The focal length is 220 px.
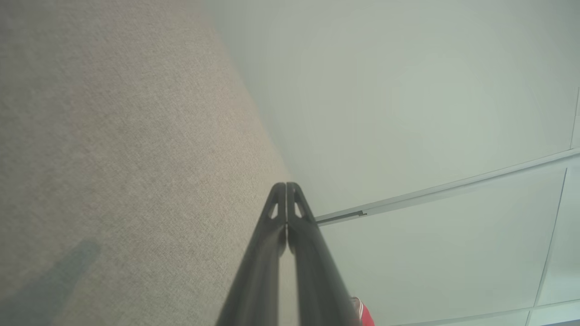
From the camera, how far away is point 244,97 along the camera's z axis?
0.37 meters

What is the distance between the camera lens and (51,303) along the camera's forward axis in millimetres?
109

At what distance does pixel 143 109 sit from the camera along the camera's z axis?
0.18 m

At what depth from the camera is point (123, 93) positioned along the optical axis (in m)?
0.17

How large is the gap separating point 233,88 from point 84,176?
0.24 meters

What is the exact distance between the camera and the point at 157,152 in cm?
18.3

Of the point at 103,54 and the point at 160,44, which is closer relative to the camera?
the point at 103,54

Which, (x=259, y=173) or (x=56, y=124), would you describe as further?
(x=259, y=173)

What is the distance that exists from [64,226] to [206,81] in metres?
0.21

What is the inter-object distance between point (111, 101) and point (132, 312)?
0.14m

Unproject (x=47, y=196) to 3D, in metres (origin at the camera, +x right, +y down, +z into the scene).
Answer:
(-0.130, 0.020, 0.115)

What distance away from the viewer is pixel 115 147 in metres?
0.15

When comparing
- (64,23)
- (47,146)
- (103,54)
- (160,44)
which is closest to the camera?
(47,146)

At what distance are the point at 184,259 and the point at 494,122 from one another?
2.231ft

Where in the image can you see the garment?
(365, 315)

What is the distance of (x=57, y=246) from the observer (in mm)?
115

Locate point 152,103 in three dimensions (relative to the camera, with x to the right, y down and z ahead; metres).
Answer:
(-0.117, -0.048, 0.191)

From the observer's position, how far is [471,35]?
0.43 metres
